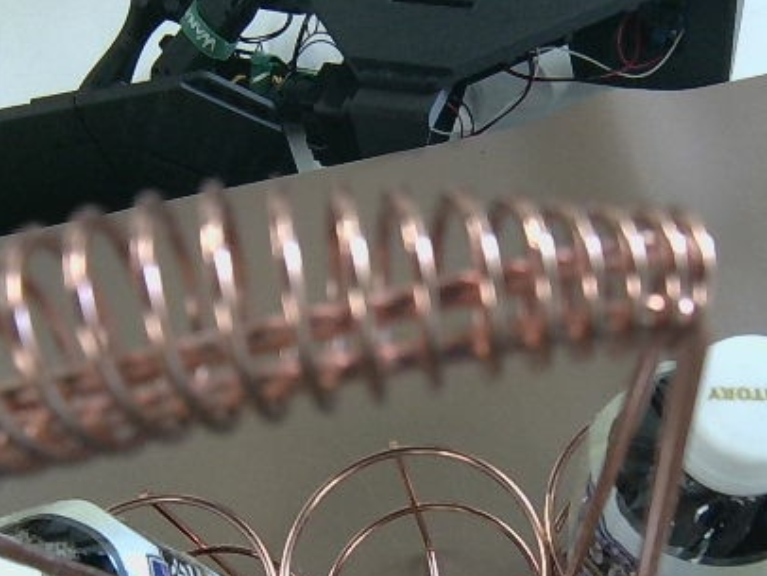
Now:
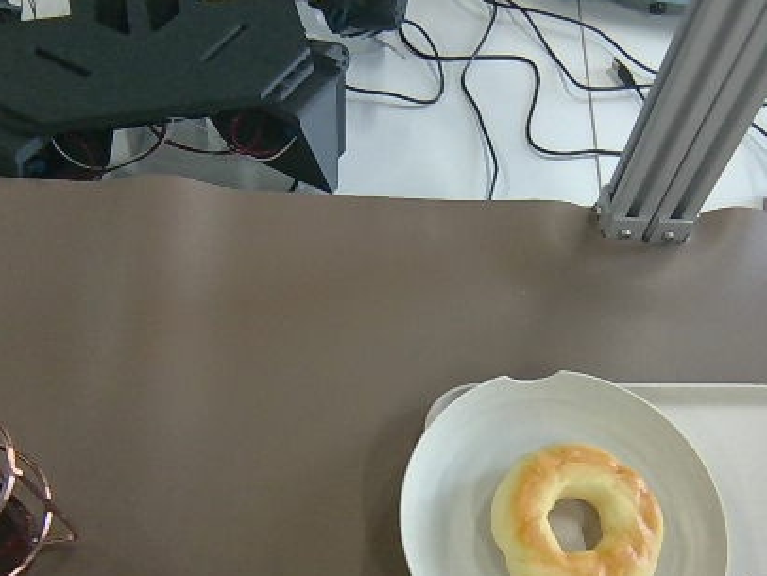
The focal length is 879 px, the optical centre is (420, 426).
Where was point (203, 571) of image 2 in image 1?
out of view
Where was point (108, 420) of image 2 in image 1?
hidden
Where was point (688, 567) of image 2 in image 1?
out of view
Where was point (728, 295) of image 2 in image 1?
out of view
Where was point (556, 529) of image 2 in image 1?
out of view
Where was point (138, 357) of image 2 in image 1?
hidden
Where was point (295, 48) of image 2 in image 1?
out of view
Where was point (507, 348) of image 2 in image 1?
out of view
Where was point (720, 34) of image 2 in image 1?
out of view
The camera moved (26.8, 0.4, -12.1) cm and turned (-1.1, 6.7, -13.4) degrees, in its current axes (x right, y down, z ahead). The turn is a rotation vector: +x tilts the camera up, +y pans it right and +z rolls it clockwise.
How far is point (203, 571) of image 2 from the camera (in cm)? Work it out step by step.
Same point in image 1: out of view, so can't triangulate
Estimated depth: about 51.6 cm
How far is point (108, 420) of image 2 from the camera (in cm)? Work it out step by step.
Same point in image 1: hidden, so can't triangulate
Estimated depth: about 55.0 cm
